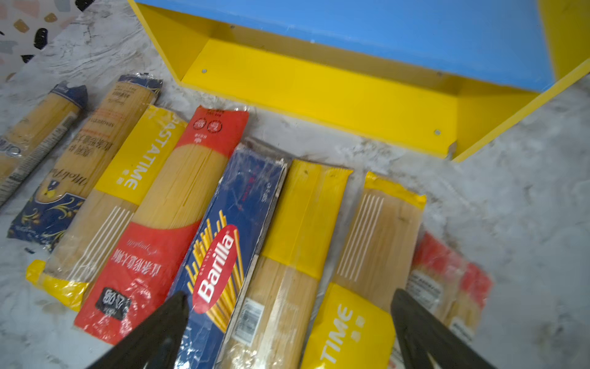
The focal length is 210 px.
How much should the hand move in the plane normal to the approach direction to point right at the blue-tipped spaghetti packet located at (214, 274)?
Left: 7.8 centimetres, then down: 9.0 centimetres

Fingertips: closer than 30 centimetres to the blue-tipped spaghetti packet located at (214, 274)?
Yep

